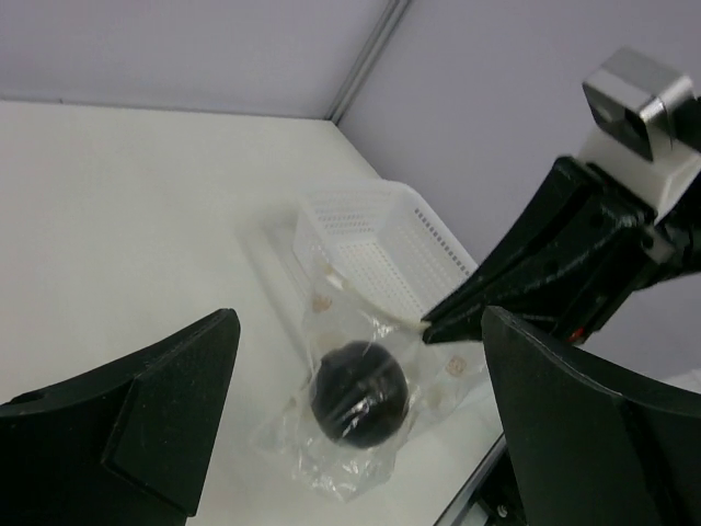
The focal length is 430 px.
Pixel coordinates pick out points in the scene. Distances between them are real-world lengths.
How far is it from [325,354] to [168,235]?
0.371 m

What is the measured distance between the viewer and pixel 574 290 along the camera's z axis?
0.230 metres

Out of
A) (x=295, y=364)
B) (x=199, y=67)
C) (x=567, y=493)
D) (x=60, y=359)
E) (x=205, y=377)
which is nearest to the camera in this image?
(x=567, y=493)

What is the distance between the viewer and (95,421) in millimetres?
70

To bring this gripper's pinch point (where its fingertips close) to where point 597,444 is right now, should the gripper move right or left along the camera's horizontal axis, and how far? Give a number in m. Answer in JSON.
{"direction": "right", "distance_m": 0.043}

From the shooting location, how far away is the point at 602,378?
0.084 metres

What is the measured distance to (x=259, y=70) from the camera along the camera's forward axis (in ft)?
2.562

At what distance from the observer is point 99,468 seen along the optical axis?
7.1 centimetres

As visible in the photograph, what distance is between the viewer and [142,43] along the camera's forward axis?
60.9 cm

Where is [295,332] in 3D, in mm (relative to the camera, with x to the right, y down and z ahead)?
(-76, 86, 536)

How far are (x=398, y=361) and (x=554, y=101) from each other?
2.175 ft

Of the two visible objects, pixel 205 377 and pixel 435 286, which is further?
pixel 435 286

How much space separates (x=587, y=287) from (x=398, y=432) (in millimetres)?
136

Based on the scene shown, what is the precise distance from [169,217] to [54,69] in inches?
10.09

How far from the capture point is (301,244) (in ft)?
1.925

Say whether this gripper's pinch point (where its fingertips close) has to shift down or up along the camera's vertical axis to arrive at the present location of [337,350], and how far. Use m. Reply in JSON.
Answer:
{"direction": "down", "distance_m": 0.029}

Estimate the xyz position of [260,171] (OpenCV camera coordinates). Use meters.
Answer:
(-0.161, -0.155, 0.719)

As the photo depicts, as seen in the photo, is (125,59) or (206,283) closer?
(206,283)

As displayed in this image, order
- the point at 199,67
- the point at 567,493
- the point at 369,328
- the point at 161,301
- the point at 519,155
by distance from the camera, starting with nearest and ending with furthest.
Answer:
the point at 567,493, the point at 369,328, the point at 161,301, the point at 199,67, the point at 519,155

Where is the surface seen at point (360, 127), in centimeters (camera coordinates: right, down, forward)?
(1.1, -31.7, 99.8)

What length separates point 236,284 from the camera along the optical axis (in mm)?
536

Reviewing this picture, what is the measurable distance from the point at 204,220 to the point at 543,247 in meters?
0.464

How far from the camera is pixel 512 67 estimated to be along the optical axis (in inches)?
29.81

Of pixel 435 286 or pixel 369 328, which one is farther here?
pixel 435 286

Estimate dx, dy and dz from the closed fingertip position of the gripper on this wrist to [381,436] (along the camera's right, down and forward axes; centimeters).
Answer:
(1.4, 8.2, 9.9)

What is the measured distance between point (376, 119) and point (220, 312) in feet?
2.953

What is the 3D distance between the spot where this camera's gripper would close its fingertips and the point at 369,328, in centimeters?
8.9
